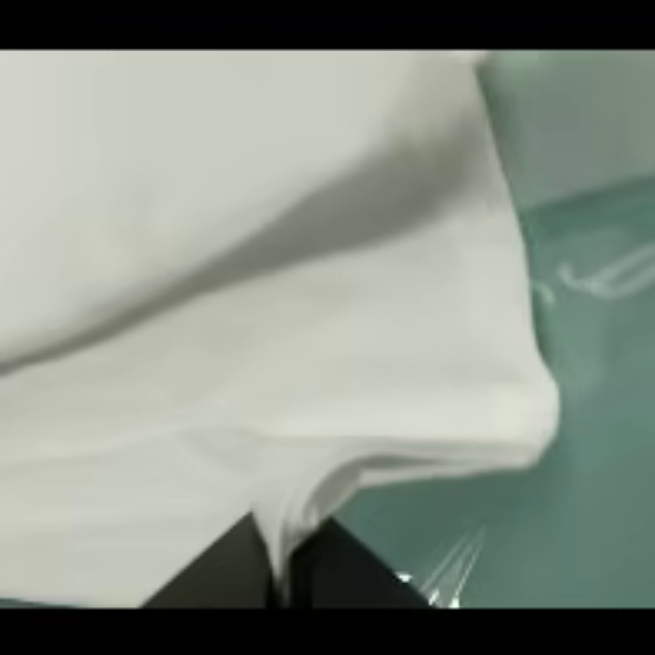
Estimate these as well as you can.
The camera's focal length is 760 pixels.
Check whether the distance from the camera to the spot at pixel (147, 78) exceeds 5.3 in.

Yes.

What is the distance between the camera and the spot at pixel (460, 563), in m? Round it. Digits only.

0.25

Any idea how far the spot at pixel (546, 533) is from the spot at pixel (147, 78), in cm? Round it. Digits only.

19

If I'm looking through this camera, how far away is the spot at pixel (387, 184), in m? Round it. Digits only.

0.22

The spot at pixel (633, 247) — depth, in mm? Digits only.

192

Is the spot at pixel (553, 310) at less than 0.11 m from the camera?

No.

